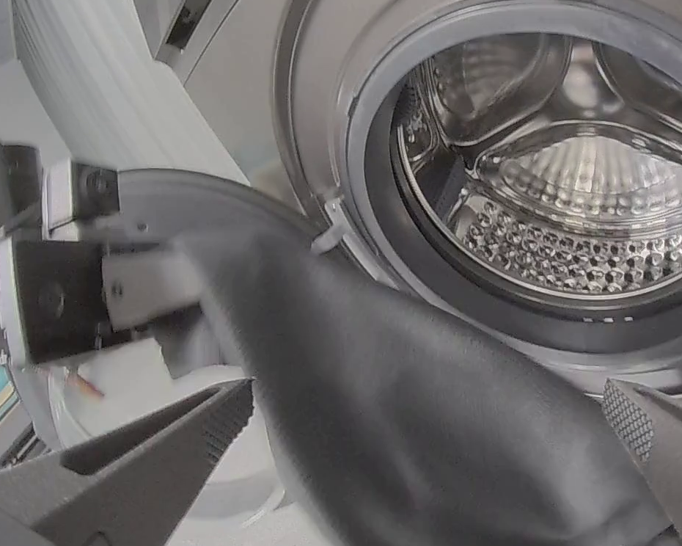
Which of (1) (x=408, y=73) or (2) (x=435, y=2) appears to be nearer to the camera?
(2) (x=435, y=2)

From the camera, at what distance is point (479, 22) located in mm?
154

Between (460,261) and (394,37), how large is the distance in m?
0.260

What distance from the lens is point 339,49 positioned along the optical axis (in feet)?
0.754

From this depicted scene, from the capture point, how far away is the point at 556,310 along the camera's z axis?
356mm

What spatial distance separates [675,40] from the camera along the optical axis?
0.102m

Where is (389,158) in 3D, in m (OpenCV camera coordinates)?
(0.041, -0.102, 0.328)

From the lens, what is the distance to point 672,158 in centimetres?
35.5

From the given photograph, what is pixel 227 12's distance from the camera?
0.252 meters

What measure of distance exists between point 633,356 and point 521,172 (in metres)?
0.356

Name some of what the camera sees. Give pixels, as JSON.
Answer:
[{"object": "hanging cloth", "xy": [432, 451]}]

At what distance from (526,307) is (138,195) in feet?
1.289

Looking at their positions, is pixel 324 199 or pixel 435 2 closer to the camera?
pixel 435 2

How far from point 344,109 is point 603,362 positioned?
0.995ft

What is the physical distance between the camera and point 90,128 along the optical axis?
2550 millimetres

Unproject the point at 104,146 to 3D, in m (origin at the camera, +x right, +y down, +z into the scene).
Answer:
(-1.801, -0.849, 2.579)

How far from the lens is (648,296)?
28.0 cm

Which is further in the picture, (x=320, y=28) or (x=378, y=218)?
(x=378, y=218)
